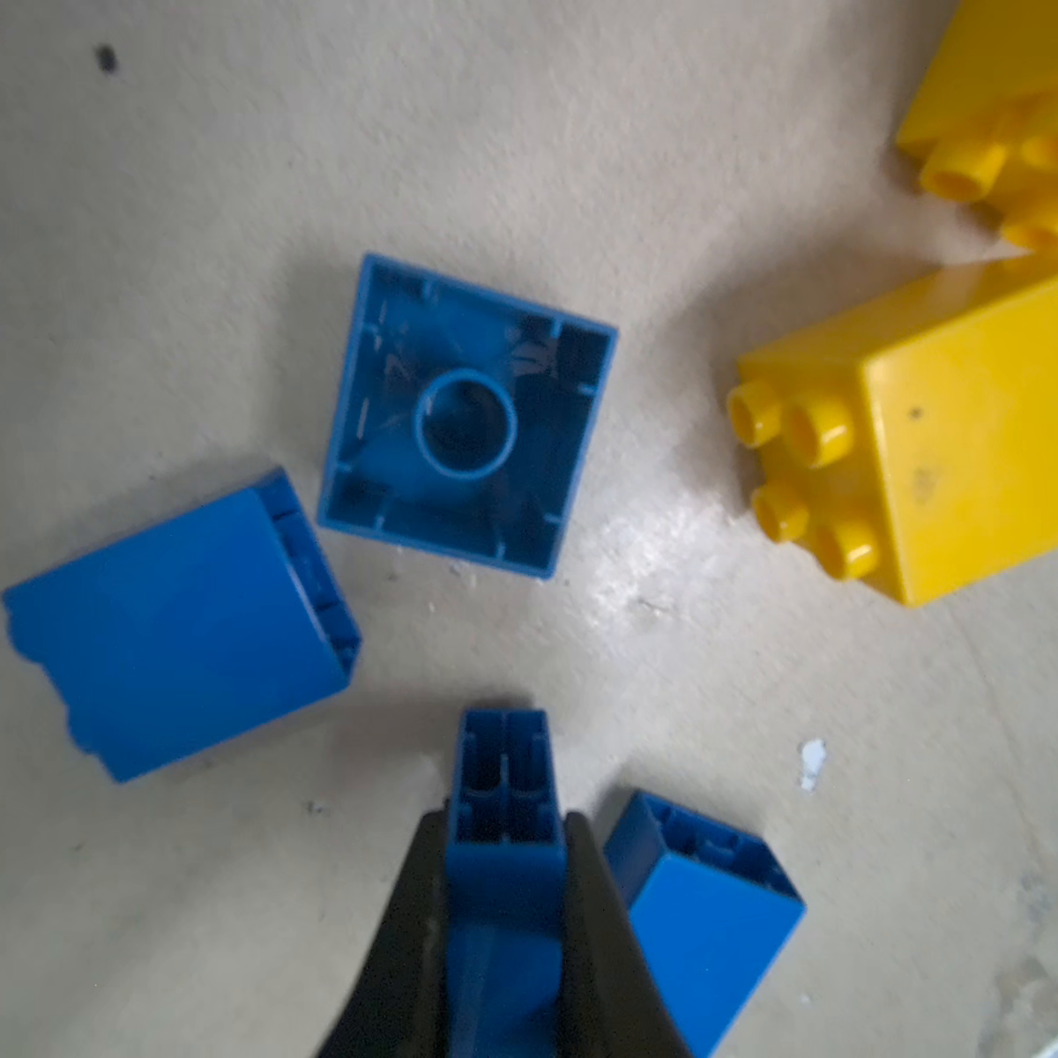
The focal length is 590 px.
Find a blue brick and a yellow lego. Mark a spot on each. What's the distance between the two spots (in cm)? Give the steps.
Blue brick: at (503, 809), depth: about 8.9 cm
Yellow lego: at (957, 424), depth: about 7.2 cm
Difference in the image plane: about 7.6 cm
Depth difference = 8.9 - 7.2 = 1.7 cm
Straight-line distance = sqrt(difference in the image plane^2 + depth difference^2) = sqrt(7.6^2 + 1.7^2) = 7.8 cm
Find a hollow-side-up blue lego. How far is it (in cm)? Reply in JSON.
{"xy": [468, 420], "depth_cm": 8.5}
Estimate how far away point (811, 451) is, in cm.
7.7
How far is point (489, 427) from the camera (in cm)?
8.3
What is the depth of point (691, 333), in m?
0.098
